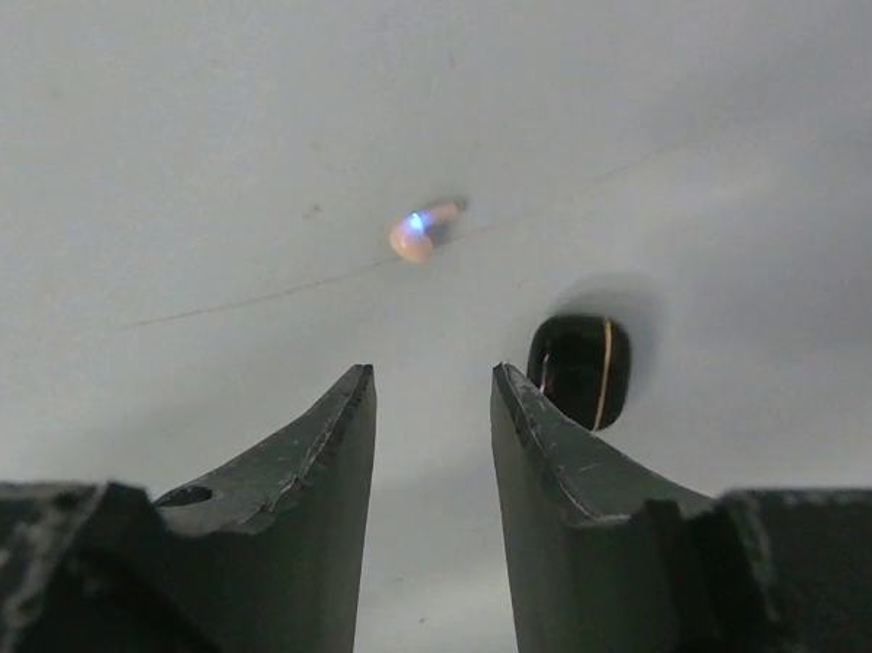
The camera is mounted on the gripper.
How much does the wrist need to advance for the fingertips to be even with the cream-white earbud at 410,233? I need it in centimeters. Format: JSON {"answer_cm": 10.6}
